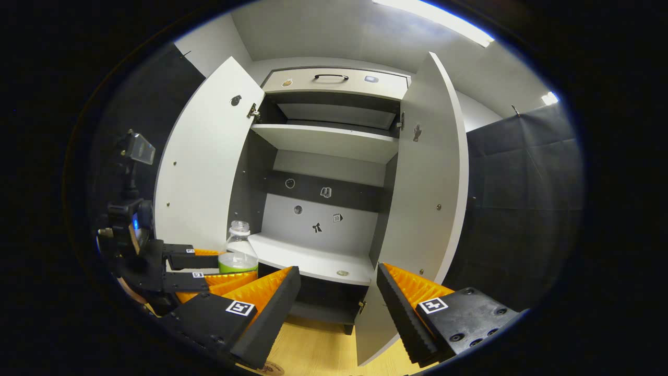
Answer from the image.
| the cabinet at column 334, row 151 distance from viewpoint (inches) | 23.9 |
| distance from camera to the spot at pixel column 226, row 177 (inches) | 15.8 |
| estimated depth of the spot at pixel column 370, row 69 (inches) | 17.1 |
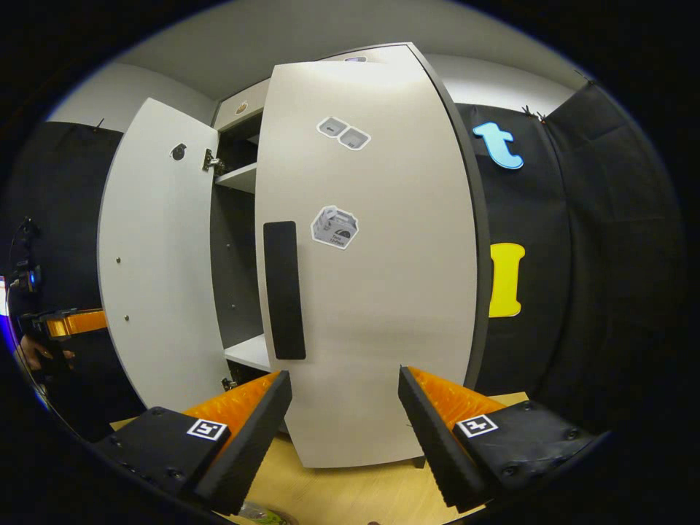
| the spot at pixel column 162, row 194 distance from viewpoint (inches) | 12.1 |
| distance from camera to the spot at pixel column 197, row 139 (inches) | 14.1 |
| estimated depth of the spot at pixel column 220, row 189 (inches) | 17.6 |
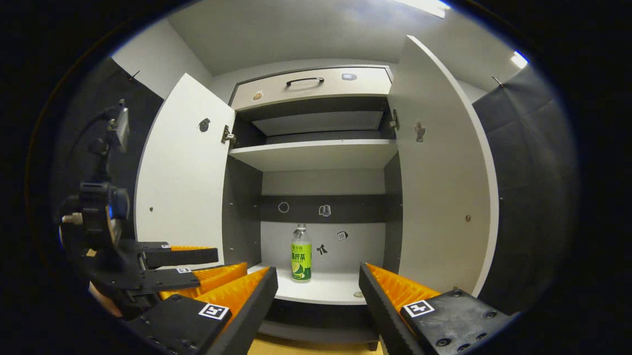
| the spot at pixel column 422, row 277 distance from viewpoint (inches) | 8.1 |
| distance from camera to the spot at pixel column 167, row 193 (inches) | 10.1 |
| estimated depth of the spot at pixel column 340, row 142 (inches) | 16.8 |
